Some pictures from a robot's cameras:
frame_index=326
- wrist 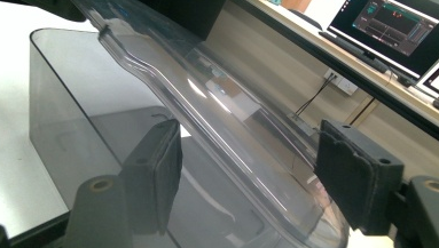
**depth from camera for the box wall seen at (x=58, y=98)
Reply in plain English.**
Along the camera's viewing axis, the box wall seen at (x=58, y=98) is 0.16 metres out.

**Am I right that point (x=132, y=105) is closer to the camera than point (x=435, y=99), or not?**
yes

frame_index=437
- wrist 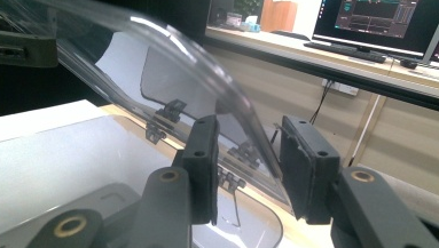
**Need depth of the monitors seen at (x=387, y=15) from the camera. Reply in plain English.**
The depth of the monitors seen at (x=387, y=15) is 1.28 metres.

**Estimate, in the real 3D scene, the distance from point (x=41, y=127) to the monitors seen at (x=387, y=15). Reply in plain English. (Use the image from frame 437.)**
Measured point to point, point (x=41, y=127) and the monitors seen at (x=387, y=15) are 1.58 metres apart.

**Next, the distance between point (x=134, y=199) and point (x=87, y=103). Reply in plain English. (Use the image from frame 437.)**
The real-world distance between point (x=134, y=199) and point (x=87, y=103) is approximately 0.31 metres.

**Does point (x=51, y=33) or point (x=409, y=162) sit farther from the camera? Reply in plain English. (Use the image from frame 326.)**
Of point (x=51, y=33) and point (x=409, y=162), the one sitting further away is point (x=409, y=162).

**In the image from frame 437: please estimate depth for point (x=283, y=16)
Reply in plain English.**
Point (x=283, y=16) lies at roughly 3.51 metres from the camera.

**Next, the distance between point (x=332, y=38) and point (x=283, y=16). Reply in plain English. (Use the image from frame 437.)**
The distance of point (x=332, y=38) from point (x=283, y=16) is about 2.26 metres.

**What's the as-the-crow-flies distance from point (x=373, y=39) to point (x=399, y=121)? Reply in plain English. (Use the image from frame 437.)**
Point (x=399, y=121) lies at a distance from point (x=373, y=39) of about 0.53 metres.

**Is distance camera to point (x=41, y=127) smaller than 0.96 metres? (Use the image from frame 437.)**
yes

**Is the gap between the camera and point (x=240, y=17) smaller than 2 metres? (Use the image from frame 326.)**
yes

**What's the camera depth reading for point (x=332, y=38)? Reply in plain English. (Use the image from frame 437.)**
Point (x=332, y=38) has a depth from the camera of 1.50 metres.

